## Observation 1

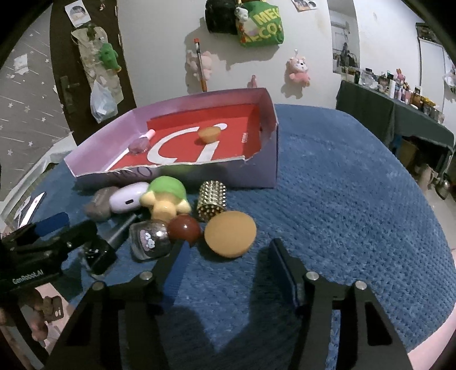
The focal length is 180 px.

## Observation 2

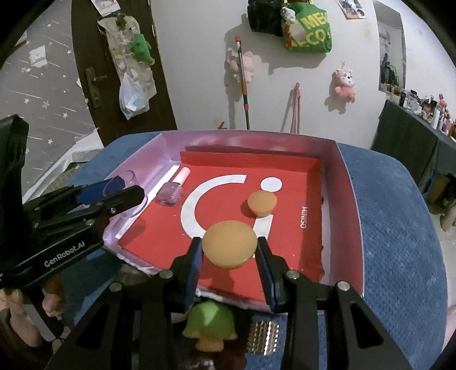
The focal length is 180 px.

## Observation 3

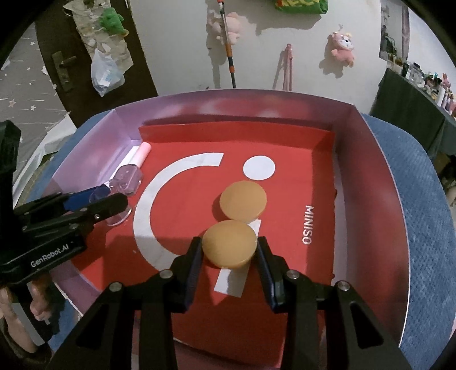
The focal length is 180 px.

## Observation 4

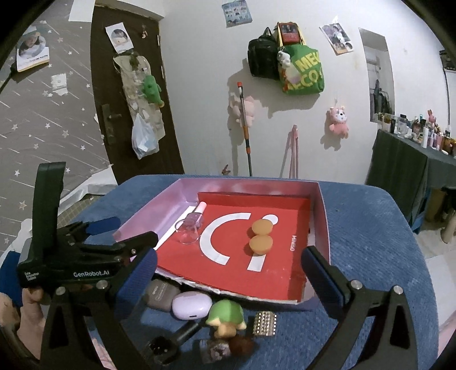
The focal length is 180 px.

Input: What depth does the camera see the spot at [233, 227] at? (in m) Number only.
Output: 0.338
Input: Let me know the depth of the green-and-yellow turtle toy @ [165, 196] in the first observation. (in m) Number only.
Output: 0.143
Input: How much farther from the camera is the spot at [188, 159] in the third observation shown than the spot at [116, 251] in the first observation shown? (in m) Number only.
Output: 0.061
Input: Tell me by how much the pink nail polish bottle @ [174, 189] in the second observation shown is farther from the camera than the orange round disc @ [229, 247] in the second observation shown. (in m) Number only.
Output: 0.146
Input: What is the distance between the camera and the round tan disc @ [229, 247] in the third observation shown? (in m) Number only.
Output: 0.112
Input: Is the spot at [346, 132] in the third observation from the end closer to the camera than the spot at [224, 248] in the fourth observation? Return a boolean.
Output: False
